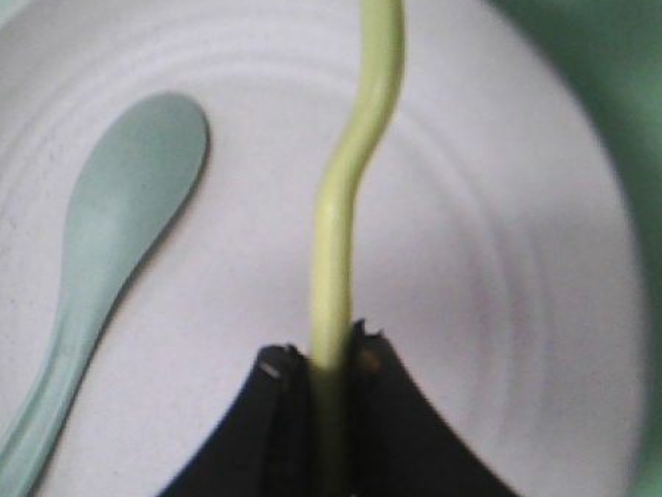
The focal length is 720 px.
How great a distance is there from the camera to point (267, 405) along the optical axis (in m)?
0.093

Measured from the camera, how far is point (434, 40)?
18.1cm

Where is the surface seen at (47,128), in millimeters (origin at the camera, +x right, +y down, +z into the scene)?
(-87, -37, 220)

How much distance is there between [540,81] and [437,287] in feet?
0.205

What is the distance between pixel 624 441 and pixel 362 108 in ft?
0.353

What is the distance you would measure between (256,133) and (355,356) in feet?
0.387

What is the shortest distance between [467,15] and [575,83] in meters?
0.040

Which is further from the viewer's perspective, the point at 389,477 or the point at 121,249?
the point at 121,249

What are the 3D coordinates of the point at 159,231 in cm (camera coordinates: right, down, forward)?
(-5.0, -0.5, 20.9)

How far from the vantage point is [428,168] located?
199mm

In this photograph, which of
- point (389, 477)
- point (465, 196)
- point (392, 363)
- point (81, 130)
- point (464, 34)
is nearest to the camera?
point (389, 477)

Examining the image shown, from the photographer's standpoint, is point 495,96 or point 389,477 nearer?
point 389,477

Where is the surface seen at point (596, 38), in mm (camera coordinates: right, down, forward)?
(70, -55, 191)

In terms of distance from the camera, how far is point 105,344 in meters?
0.223

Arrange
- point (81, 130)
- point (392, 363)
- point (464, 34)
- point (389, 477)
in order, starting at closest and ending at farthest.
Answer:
point (389, 477) < point (392, 363) < point (464, 34) < point (81, 130)

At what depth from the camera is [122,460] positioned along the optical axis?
0.222 meters

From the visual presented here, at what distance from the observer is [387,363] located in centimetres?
10.4

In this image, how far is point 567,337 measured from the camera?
18.6cm

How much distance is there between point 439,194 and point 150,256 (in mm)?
89

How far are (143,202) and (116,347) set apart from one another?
0.156 ft

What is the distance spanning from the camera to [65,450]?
0.226m

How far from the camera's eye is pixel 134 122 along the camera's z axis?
0.697 feet

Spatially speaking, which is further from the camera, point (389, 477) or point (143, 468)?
point (143, 468)
